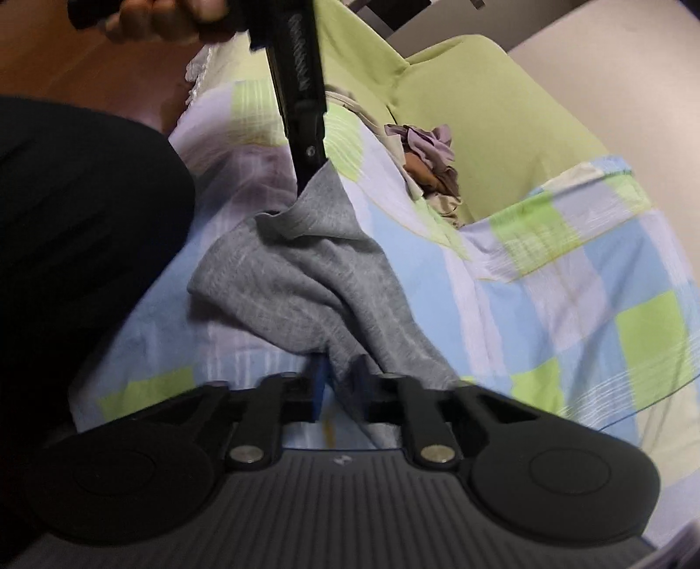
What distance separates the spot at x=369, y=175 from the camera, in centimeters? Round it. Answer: Its depth is about 34 centimeters.
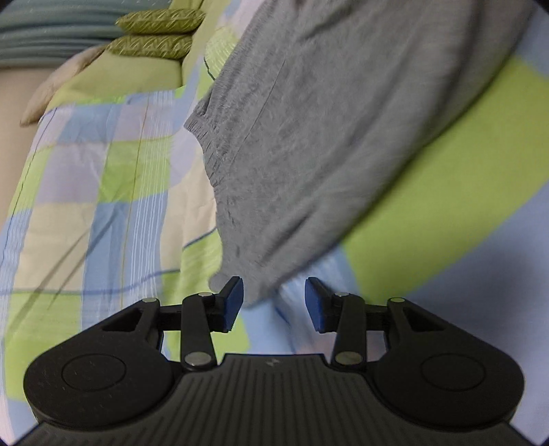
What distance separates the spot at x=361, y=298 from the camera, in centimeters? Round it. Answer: Its depth is about 9 centimeters.
